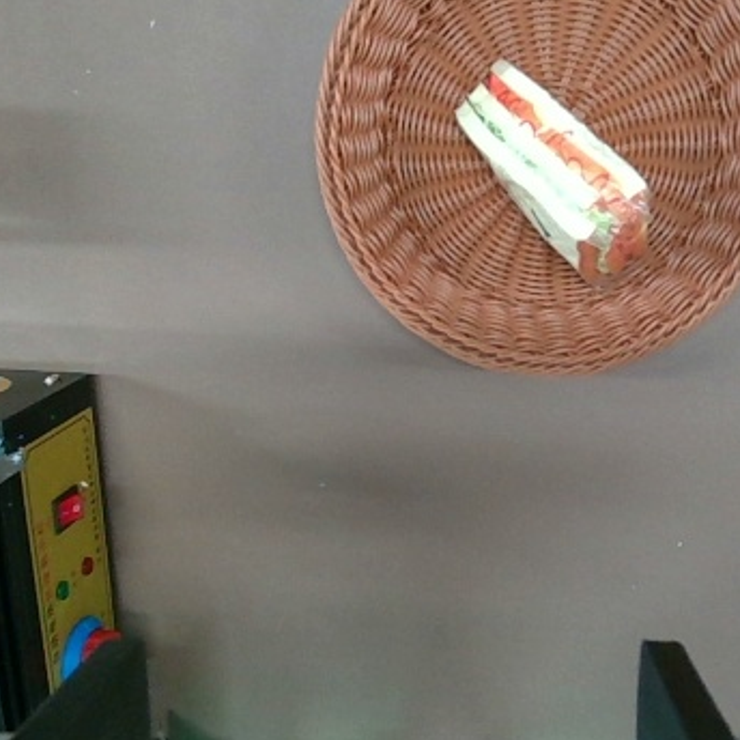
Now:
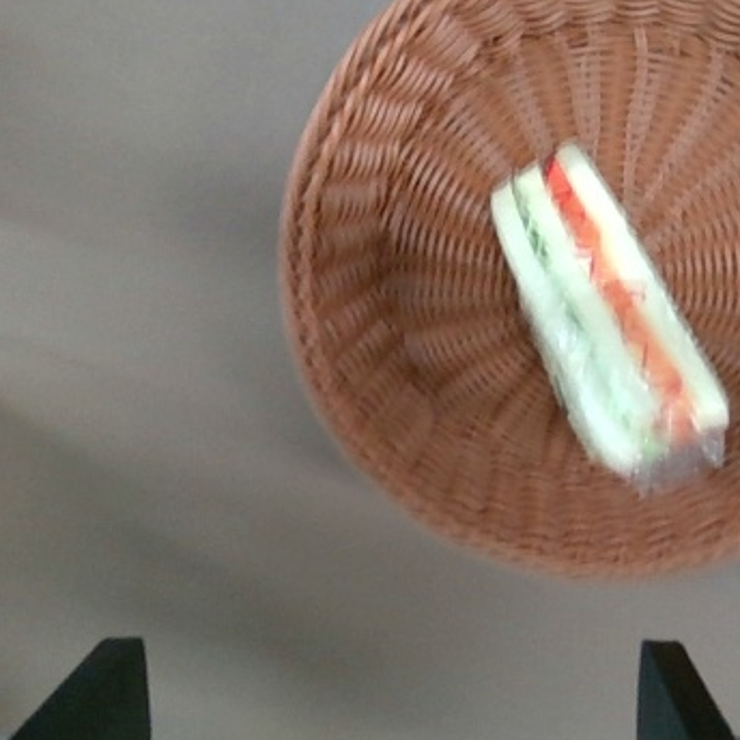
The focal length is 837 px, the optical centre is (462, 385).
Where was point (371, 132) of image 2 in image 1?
[361, 94]
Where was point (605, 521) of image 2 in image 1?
[608, 326]
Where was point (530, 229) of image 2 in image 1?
[487, 121]
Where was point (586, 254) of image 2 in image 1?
[527, 121]
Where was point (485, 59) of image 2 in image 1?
[424, 22]
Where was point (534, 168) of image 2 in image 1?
[479, 85]
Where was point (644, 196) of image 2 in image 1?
[562, 80]
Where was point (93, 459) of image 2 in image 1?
[226, 407]
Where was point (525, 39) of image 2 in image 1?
out of view
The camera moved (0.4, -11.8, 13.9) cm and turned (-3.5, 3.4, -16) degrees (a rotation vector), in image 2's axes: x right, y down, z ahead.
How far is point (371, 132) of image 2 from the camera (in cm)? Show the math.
Same point in image 1: (361, 94)
Lens distortion: small
With the camera's turn undone = (361, 94) rotated by (3.5, -3.4, 16) degrees = (402, 10)
Disparity in y = 10 - 132 = -122 px
Pixels from centre = 10 - 385 = -375 px
Depth = (focal length * move down - pixels from centre * move ahead) / disparity = (837 * (-11.8) - (-375) * 13.9) / (-122) = (-9876.6 - (-5212.5)) / (-122) = -4664.1 / (-122) = 38.2 cm
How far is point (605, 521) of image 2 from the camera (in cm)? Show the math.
Same point in image 1: (608, 326)
Lens distortion: small
With the camera's turn undone = (608, 326) rotated by (3.5, -3.4, 16) degrees = (576, 311)
Disparity in y = 311 - 521 = -210 px
Pixels from centre = 311 - 385 = -74 px
Depth = (focal length * move down - pixels from centre * move ahead) / disparity = (837 * (-11.8) - (-74) * 13.9) / (-210) = (-9876.6 - (-1028.6)) / (-210) = -8848 / (-210) = 42.1 cm
